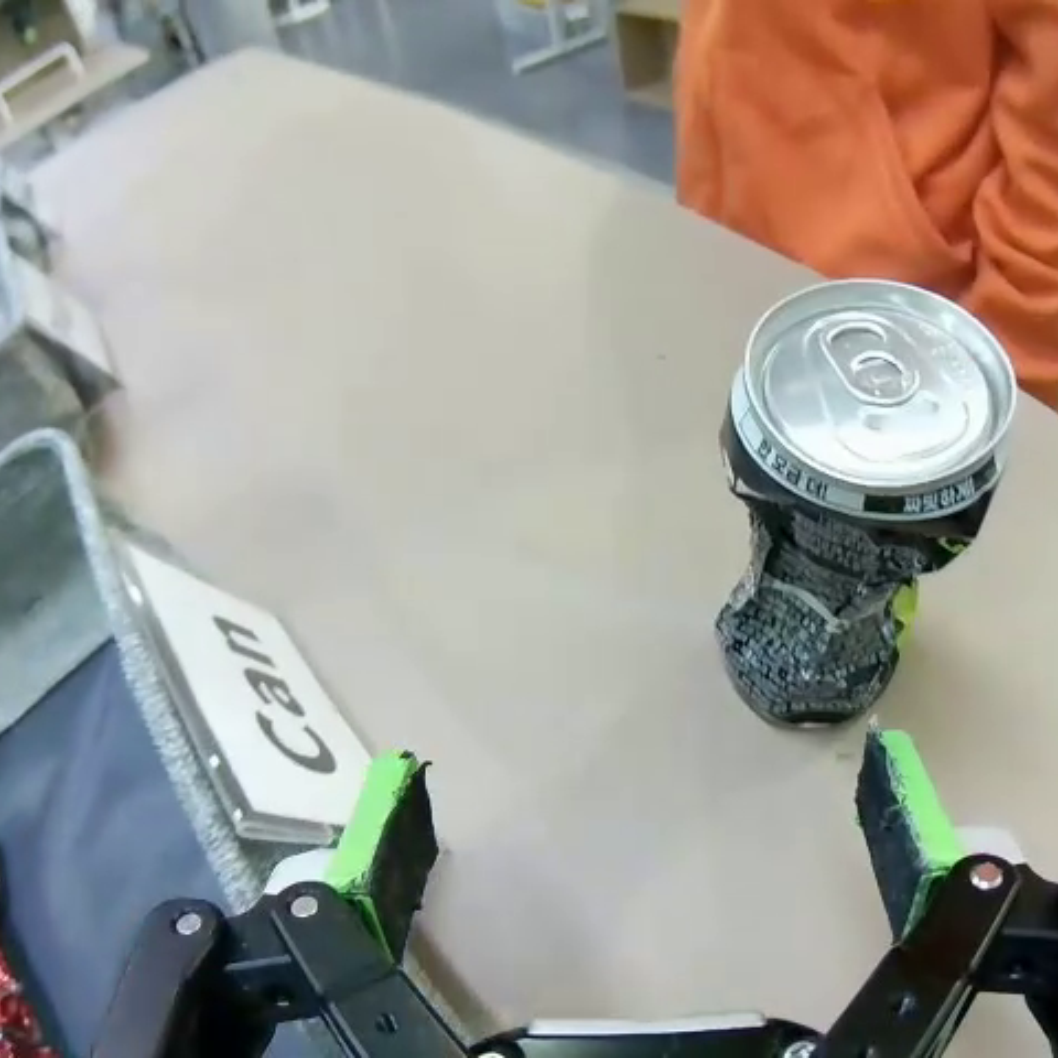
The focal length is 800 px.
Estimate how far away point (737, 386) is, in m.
0.160
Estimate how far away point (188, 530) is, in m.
0.324
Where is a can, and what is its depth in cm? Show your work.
Location: (871, 402)
Endpoints: (729, 481), (978, 531)
Size in pixels = √((978 - 729)² + (531 - 481)²) = 254 px
Real size ≈ 5.2 cm
Depth = focal length · real size / size in pixels = 800 · 5.2 / 254 = 16.4 cm
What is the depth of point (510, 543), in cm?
29.7
